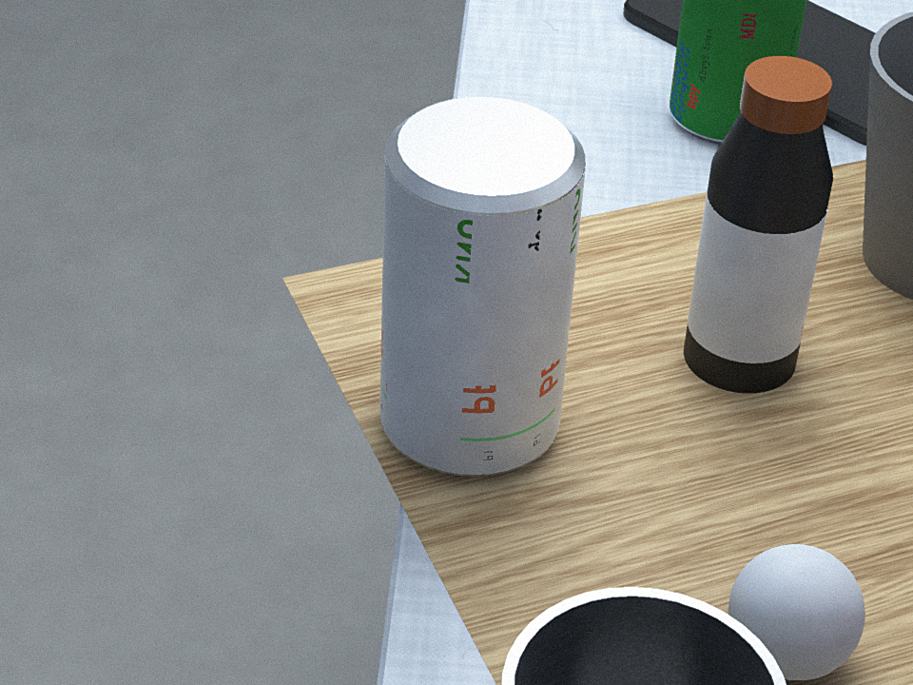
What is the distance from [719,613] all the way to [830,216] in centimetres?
34.1

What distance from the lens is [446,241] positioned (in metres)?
0.612

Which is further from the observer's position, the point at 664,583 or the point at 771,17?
the point at 771,17

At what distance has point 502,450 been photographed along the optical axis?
669 mm

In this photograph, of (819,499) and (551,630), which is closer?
(551,630)

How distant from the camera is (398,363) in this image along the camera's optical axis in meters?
0.658

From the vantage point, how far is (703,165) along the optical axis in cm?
84.1

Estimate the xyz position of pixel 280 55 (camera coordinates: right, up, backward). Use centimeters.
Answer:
(-20.4, 33.1, -220.7)

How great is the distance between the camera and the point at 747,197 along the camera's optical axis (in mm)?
668

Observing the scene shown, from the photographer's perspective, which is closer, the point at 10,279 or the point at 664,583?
the point at 664,583

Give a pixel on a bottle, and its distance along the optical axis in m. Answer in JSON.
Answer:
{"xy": [762, 230], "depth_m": 0.674}

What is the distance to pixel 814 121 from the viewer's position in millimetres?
656

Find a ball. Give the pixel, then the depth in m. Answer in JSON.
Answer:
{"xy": [800, 609], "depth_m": 0.586}

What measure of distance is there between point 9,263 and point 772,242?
132.8 centimetres

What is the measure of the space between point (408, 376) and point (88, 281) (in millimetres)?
1259

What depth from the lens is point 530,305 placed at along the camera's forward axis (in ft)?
2.070

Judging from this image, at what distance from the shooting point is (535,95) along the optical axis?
879 mm

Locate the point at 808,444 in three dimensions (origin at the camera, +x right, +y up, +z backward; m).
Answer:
(0.129, -0.038, -0.700)

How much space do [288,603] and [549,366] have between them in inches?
36.60
